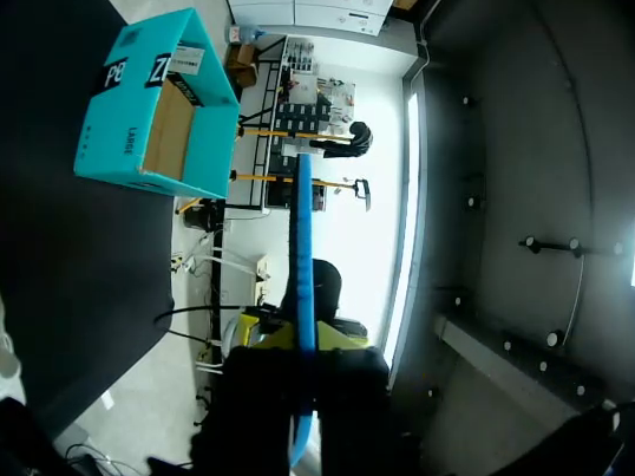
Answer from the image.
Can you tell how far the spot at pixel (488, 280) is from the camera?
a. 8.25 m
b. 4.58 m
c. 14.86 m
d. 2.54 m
d
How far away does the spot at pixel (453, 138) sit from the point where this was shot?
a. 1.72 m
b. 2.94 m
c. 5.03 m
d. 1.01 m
b
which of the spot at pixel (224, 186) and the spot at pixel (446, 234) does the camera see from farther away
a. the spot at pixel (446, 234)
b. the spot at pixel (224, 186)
a
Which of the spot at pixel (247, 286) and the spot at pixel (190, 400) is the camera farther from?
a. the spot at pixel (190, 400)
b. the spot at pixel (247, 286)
b
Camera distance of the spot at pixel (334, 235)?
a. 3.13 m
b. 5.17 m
a
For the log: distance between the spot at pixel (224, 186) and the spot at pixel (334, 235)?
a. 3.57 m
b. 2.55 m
b
